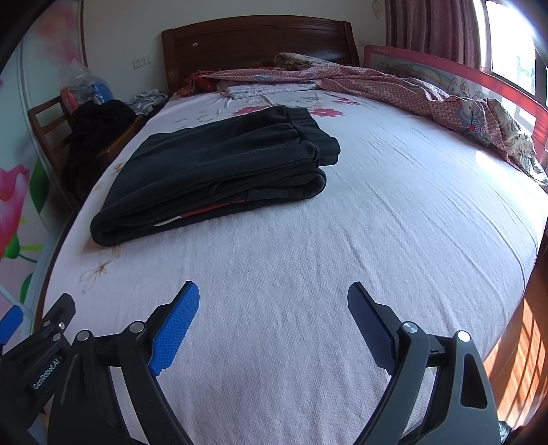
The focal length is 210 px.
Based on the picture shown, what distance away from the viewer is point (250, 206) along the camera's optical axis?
9.17 inches

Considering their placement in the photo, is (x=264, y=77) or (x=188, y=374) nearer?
(x=188, y=374)

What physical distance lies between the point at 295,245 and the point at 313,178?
0.080m

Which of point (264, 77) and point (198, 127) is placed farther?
point (264, 77)

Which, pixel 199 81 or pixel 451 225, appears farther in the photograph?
pixel 199 81

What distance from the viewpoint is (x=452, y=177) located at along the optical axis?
0.882ft

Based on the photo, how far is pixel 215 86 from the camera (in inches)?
41.48

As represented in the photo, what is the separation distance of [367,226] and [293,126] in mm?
155

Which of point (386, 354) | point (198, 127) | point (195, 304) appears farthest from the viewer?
point (198, 127)

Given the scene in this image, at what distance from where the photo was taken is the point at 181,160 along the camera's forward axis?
9.53 inches

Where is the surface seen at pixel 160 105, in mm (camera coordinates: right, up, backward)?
(-833, 913, -1198)

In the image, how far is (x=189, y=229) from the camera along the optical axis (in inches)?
8.46

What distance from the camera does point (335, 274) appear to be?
169mm

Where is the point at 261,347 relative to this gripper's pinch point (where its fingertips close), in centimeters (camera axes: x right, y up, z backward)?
(-1.0, -4.5, -0.2)

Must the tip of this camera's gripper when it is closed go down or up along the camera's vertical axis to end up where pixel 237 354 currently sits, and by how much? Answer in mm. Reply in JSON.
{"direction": "down", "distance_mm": 51}

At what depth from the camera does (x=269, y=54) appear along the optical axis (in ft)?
4.388

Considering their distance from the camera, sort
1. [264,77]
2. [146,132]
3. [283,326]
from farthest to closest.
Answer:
[264,77] → [146,132] → [283,326]

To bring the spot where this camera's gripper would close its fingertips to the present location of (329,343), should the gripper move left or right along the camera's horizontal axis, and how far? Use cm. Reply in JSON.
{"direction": "right", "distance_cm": 3.8}

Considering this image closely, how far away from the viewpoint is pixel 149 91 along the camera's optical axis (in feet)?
4.072

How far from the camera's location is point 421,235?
7.42 inches

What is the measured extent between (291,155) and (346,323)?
160 millimetres

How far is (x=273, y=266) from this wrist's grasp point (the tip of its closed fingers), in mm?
49

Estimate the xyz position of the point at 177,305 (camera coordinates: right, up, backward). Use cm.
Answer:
(-4.6, -3.6, -8.8)

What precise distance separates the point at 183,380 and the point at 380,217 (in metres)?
0.237

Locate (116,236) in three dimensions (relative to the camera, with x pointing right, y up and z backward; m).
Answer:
(-0.185, -0.008, -0.199)

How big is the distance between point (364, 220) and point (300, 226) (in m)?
0.070

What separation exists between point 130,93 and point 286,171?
6.478 feet
